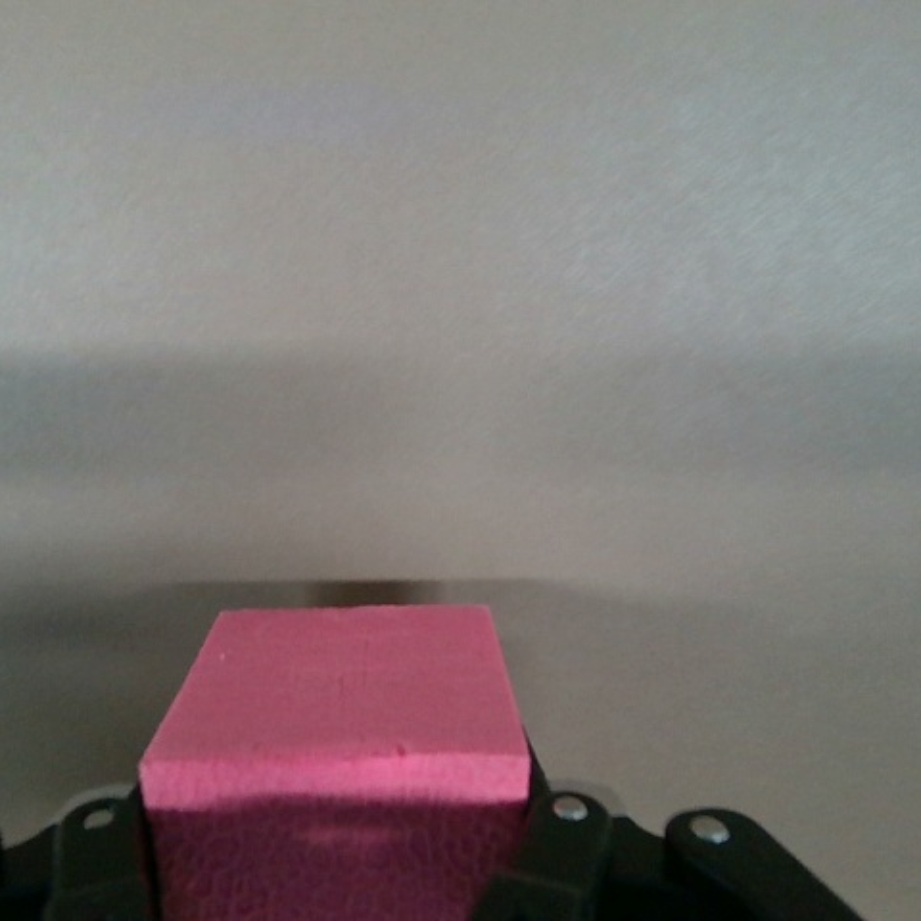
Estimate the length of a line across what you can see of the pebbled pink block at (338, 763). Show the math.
Actual size ≈ 5.7 cm
Opposite edges: (141, 763), (528, 763)
Apparent size = 528 − 141 = 387 px
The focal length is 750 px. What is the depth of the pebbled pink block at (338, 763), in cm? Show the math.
Depth = focal length × actual size ÷ apparent size = 750 × 5.7 ÷ 387 = 11.0 cm
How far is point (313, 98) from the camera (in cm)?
17.6
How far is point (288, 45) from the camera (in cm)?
17.4
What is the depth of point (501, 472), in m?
0.192
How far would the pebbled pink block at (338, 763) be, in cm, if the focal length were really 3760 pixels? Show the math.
Depth = focal length × actual size ÷ apparent size = 3760 × 5.7 ÷ 387 = 55.4 cm
